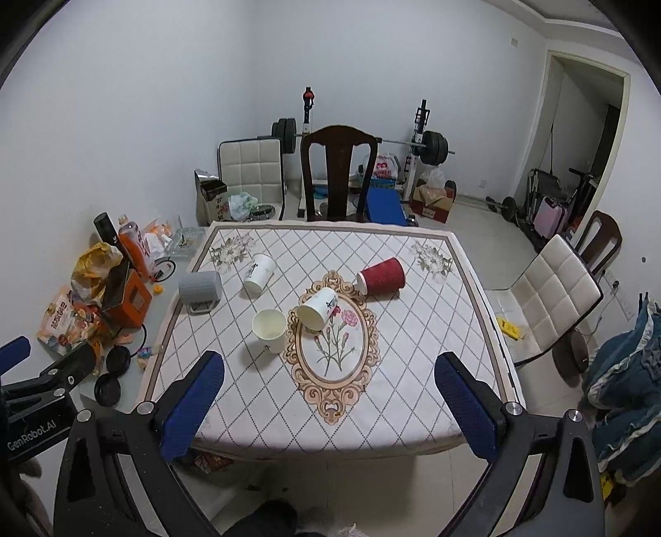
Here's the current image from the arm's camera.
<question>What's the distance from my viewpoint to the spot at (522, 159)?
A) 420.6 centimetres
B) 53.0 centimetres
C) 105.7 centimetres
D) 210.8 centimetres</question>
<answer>D) 210.8 centimetres</answer>
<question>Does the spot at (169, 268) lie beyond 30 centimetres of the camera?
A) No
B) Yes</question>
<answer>B) Yes</answer>
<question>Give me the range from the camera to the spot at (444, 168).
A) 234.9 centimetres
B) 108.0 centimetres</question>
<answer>A) 234.9 centimetres</answer>
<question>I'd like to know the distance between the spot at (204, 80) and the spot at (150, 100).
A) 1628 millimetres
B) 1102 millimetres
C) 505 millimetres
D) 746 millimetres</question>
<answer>C) 505 millimetres</answer>
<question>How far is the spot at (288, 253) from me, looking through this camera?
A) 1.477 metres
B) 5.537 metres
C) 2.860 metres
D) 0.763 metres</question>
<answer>D) 0.763 metres</answer>
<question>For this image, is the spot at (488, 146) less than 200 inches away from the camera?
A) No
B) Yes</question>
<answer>B) Yes</answer>
